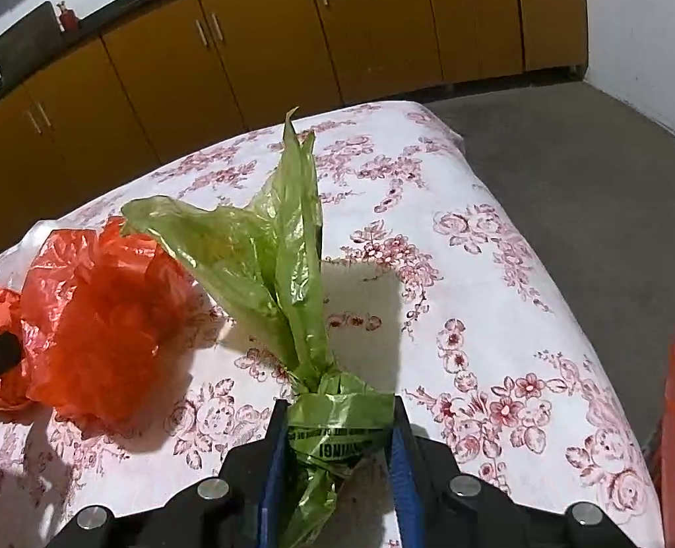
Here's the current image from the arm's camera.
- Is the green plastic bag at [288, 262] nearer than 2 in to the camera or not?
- No.
